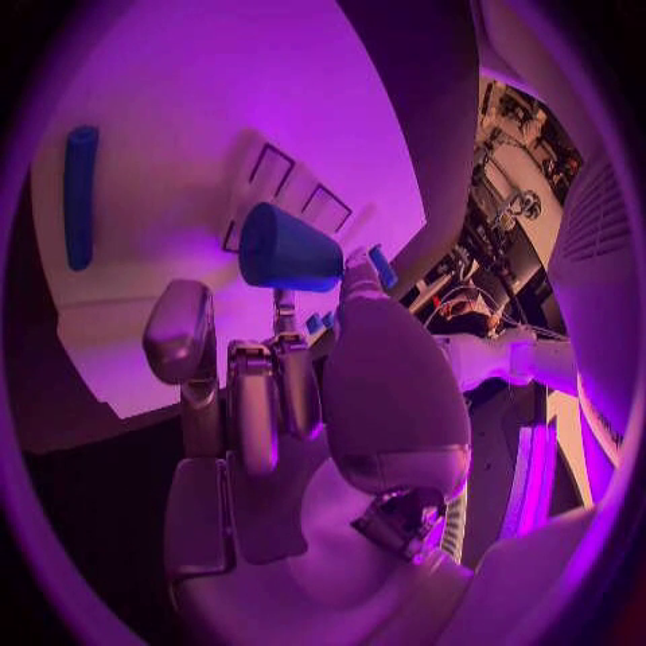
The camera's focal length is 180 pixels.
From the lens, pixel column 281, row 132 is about 7.4 centimetres away.
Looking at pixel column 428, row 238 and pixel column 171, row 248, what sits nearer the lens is pixel column 171, row 248.
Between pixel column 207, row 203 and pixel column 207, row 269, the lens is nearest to pixel column 207, row 203.
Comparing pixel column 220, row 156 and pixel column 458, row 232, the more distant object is pixel column 458, row 232.
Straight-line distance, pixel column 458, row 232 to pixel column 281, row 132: 59.3 centimetres.
